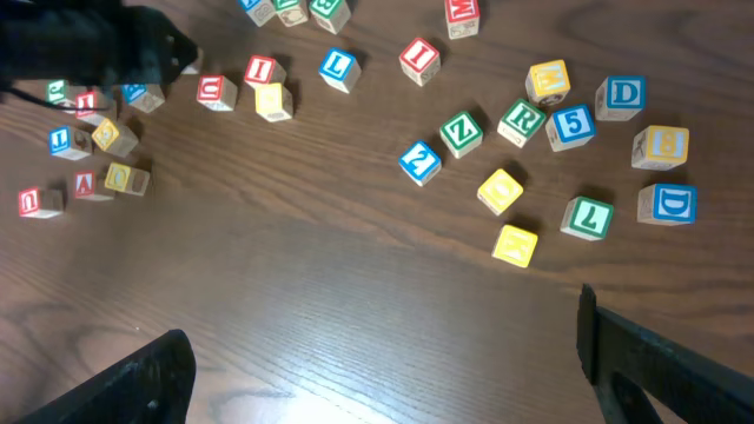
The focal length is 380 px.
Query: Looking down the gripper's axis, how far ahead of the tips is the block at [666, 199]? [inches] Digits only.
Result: 8.7
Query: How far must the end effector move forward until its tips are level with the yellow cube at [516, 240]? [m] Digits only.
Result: 0.226
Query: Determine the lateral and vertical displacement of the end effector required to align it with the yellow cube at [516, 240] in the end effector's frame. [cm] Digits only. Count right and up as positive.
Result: (12.6, -9.4)
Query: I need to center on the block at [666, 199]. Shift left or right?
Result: right
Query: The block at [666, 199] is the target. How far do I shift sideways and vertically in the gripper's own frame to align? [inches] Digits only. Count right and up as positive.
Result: (9.6, -2.1)
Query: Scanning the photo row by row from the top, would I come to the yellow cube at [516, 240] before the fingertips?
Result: yes
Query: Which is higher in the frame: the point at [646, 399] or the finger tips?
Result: the finger tips
